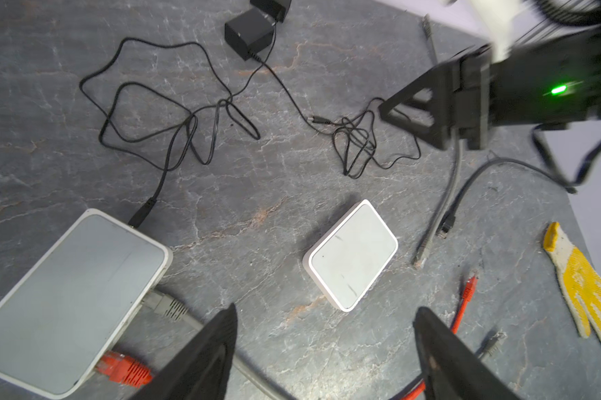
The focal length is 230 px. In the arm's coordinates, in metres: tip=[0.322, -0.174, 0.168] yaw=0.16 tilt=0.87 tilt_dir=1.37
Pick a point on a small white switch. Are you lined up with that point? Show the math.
Small white switch: pixel (353, 254)
Where the gripper would land if it went straight down: (257, 297)
Error right in the image ≈ 0.097 m
Error up in the image ≈ 0.040 m
Image right, in the arm's axes = (cos(yaw), sin(yaw)) = (cos(0.16), sin(0.16)) = (0.987, 0.159)
Image up, in the arm's axes = (-sin(yaw), cos(yaw)) = (-0.159, 0.987)
Move = error right * image right + error up * image up = 0.097 * (0.987, 0.159) + 0.040 * (-0.159, 0.987) = (0.089, 0.055) m
Target = tip + move = (0.322, -0.174) + (0.089, 0.055) = (0.411, -0.119) m
Distance to move = sqrt(0.089^2 + 0.055^2) = 0.105 m
Lined up (within 0.02 m)? 0.105 >= 0.02, so no
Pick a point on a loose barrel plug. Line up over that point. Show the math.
Loose barrel plug: pixel (318, 119)
Where the gripper would land if it went straight down: (257, 297)
Error right in the image ≈ 0.062 m
Error up in the image ≈ 0.205 m
Image right, in the arm's axes = (cos(yaw), sin(yaw)) = (cos(0.16), sin(0.16)) = (0.987, 0.159)
Image up, in the arm's axes = (-sin(yaw), cos(yaw)) = (-0.159, 0.987)
Move = error right * image right + error up * image up = 0.062 * (0.987, 0.159) + 0.205 * (-0.159, 0.987) = (0.029, 0.212) m
Target = tip + move = (0.322, -0.174) + (0.029, 0.212) = (0.351, 0.038) m
Distance to move = sqrt(0.029^2 + 0.212^2) = 0.214 m
Already lined up (within 0.02 m)? 0.214 >= 0.02, so no
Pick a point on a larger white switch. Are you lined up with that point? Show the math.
Larger white switch: pixel (68, 302)
Where the gripper would land if it went straight down: (257, 297)
Error right in the image ≈ -0.136 m
Error up in the image ≈ 0.004 m
Image right, in the arm's axes = (cos(yaw), sin(yaw)) = (cos(0.16), sin(0.16)) = (0.987, 0.159)
Image up, in the arm's axes = (-sin(yaw), cos(yaw)) = (-0.159, 0.987)
Move = error right * image right + error up * image up = -0.136 * (0.987, 0.159) + 0.004 * (-0.159, 0.987) = (-0.135, -0.018) m
Target = tip + move = (0.322, -0.174) + (-0.135, -0.018) = (0.187, -0.192) m
Distance to move = sqrt((-0.135)^2 + (-0.018)^2) = 0.136 m
Lined up (within 0.02 m)? 0.136 >= 0.02, so no
